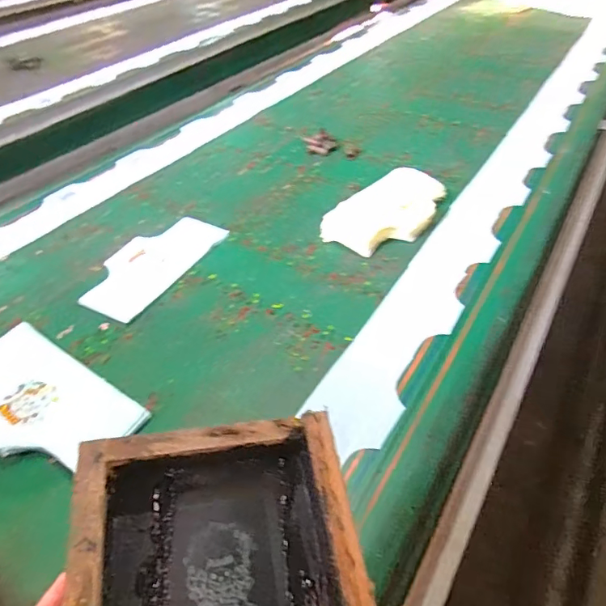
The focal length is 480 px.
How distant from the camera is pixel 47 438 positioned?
0.712 meters

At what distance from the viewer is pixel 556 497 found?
157.3 cm

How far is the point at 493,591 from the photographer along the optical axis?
1497mm

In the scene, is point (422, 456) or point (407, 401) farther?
point (407, 401)

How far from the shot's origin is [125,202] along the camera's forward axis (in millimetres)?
1274

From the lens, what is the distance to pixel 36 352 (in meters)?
0.831

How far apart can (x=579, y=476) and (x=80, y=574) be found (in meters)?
1.691

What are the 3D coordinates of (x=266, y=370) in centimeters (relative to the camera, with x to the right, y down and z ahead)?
(-6.3, 11.7, 82.2)

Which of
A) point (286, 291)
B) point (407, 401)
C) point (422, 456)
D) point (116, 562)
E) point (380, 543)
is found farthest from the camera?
point (286, 291)

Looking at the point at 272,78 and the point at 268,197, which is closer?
the point at 268,197

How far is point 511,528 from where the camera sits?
159.7cm

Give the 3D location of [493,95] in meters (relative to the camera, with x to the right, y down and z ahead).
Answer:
(0.728, -0.792, 1.823)

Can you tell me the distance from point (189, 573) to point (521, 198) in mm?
1166

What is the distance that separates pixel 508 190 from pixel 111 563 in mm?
1227

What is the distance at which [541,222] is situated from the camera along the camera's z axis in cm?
116.2

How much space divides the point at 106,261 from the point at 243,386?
47.7 centimetres

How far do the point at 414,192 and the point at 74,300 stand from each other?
794mm

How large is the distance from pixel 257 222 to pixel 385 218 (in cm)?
30.8

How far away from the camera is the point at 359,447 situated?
0.706 m

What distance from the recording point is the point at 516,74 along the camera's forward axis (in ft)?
6.665

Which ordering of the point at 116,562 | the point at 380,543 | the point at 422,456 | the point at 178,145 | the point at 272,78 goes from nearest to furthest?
the point at 116,562 < the point at 380,543 < the point at 422,456 < the point at 178,145 < the point at 272,78

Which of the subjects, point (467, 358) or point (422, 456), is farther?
point (467, 358)

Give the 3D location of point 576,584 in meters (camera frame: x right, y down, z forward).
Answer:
(0.815, 0.839, 1.419)
